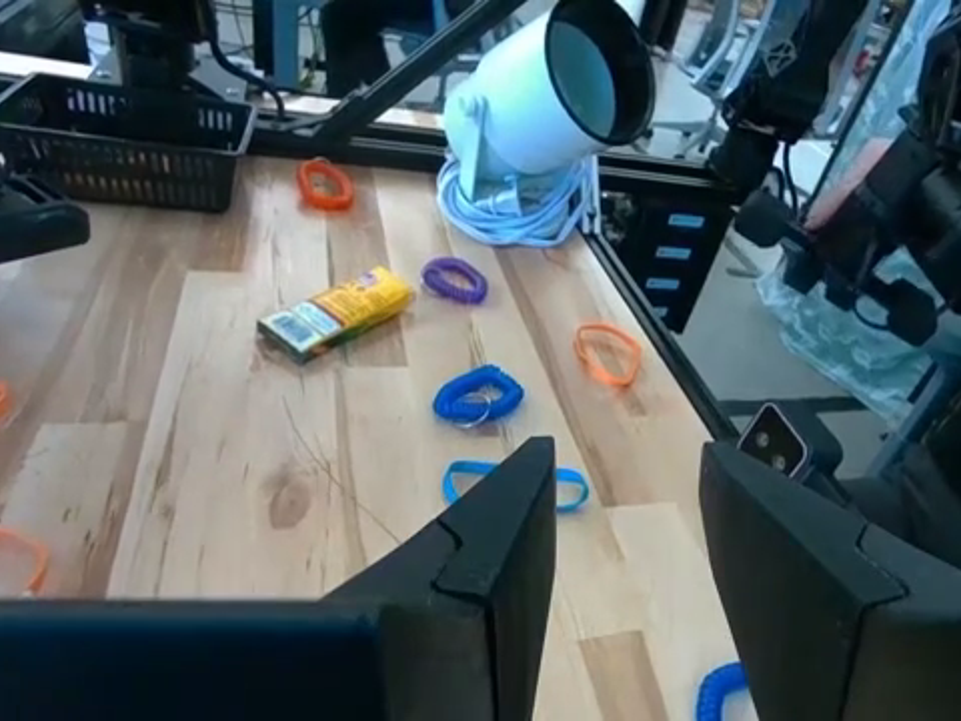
Measuring x from the photo's centre, increasing to the left, is the yellow packet located at <335, 315>'s horizontal error positive or negative?
Answer:
positive
Suppose the large white tape roll located at <549, 89> was accidentally set down in the yellow packet located at <335, 315>'s spot. To return it, should it go left or right in this view?
Answer:
right
